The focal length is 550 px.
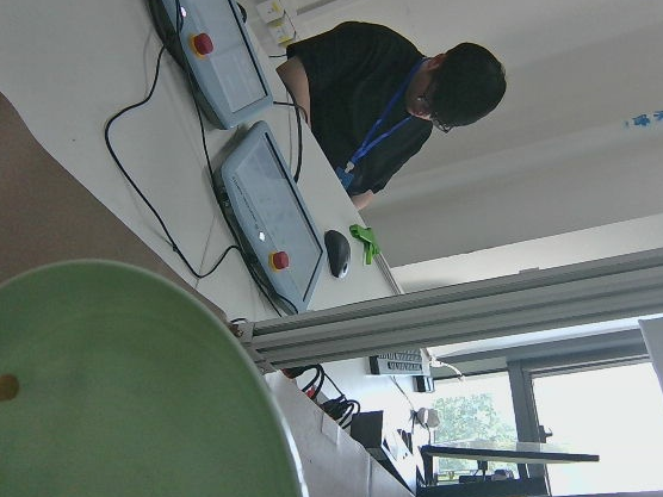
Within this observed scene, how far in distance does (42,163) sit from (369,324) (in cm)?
31.4

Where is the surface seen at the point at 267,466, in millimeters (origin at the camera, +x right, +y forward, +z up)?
(-23, 194, -77)

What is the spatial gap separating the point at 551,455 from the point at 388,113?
957 mm

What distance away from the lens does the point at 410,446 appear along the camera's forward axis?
1.322m

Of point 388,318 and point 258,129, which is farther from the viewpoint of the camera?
point 258,129

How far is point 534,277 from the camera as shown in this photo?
0.494m

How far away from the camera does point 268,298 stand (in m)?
0.918

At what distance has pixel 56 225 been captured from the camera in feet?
1.373

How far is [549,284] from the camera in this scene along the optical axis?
48.9cm

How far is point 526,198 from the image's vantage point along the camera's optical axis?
247.2 cm

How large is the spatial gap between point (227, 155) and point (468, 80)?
76.7 centimetres

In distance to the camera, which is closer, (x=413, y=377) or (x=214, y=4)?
(x=214, y=4)

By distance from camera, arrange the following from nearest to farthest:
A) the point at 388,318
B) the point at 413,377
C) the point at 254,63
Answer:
the point at 388,318 < the point at 254,63 < the point at 413,377

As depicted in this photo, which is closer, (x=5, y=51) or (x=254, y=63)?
(x=5, y=51)

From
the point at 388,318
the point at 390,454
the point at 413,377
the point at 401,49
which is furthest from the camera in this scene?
the point at 413,377

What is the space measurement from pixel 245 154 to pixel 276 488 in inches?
28.90

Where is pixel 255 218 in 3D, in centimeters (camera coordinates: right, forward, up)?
(-11.9, 87.4, 4.7)

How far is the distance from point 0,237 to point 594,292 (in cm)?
45.9

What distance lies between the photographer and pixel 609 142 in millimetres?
2371

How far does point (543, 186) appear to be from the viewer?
97.00 inches

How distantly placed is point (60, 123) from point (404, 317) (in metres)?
0.409

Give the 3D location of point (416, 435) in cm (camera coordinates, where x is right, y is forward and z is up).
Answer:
(23.7, 153.1, -52.1)

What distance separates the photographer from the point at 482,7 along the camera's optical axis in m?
2.322
